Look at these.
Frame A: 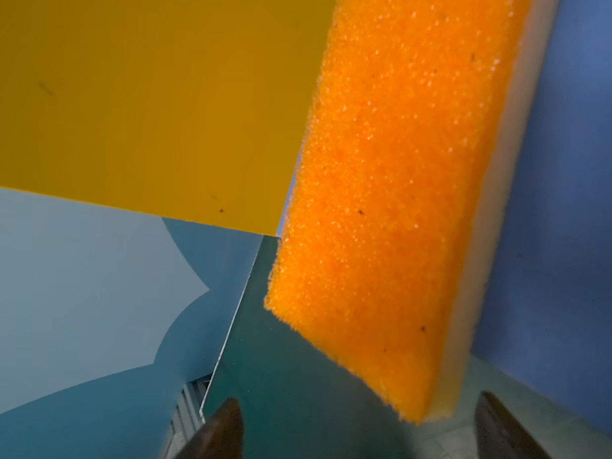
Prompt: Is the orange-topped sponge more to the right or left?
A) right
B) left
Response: A

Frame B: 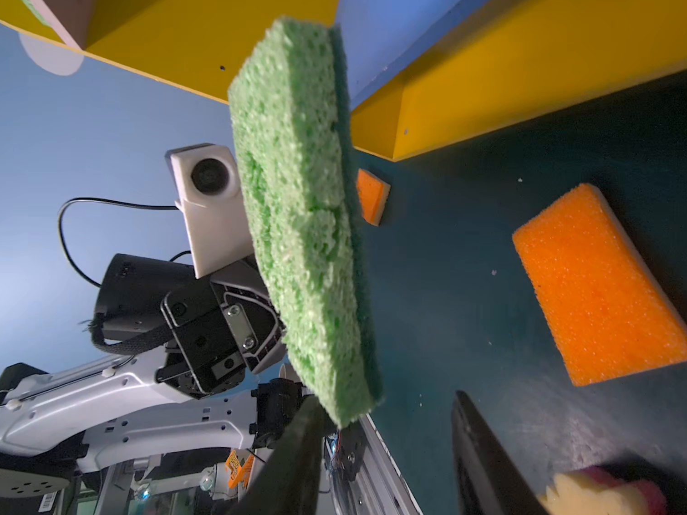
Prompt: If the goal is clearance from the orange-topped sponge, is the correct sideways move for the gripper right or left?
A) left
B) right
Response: A

